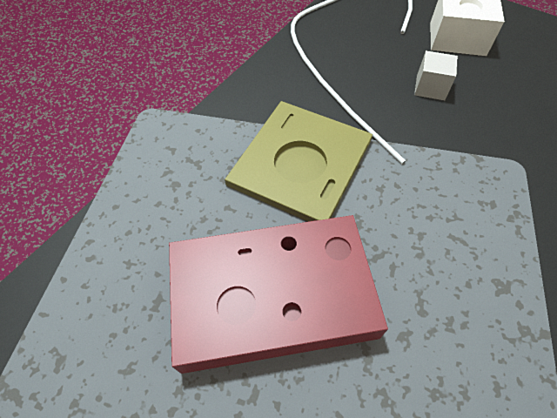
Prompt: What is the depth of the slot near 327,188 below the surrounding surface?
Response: About 0.5 centimeters.

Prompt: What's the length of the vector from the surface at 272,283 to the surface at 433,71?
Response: About 29.0 centimeters.

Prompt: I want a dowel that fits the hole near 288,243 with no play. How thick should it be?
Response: About 1.3 centimeters.

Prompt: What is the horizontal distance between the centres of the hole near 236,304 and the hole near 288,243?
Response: About 6.4 centimeters.

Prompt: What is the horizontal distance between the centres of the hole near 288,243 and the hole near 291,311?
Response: About 5.6 centimeters.

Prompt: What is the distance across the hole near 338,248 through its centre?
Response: About 2.1 centimeters.

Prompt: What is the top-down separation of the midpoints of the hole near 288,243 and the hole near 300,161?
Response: About 10.1 centimeters.

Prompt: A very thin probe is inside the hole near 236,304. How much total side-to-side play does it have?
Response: About 3.0 centimeters.

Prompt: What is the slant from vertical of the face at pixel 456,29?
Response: About 0°.

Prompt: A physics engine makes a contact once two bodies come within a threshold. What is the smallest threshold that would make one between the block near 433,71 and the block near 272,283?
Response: About 19.8 centimeters.

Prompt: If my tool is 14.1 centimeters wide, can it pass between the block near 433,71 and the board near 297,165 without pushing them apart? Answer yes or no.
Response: No.

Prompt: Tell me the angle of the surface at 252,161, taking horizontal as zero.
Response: About 0°.

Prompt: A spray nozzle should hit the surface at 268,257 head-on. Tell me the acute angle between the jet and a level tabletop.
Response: About 90°.

